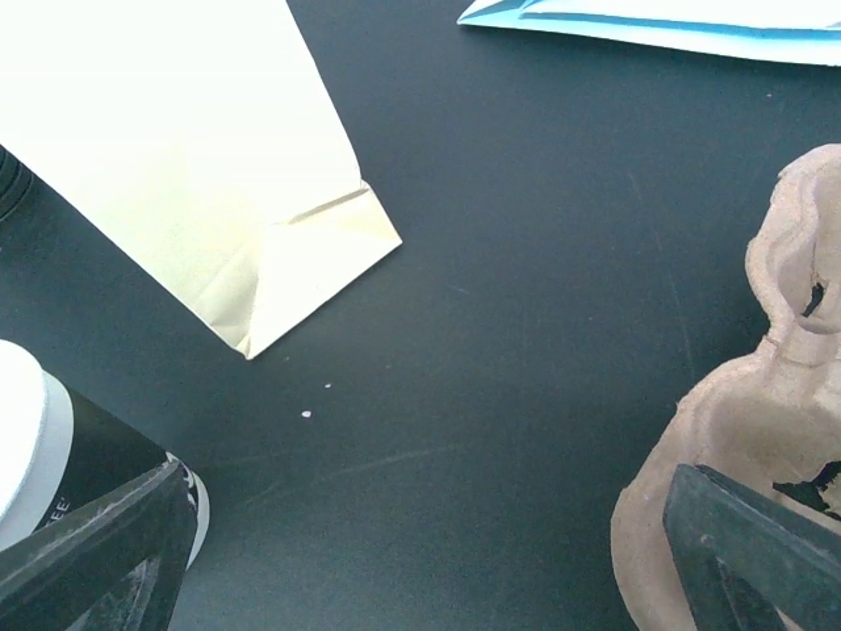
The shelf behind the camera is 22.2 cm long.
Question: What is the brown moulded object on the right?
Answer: A moulded pulp cup carrier

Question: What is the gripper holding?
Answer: The gripper isn't holding anything; its jaws are open.

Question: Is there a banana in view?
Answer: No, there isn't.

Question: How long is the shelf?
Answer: 22.2 cm

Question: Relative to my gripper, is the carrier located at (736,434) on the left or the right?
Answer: Right

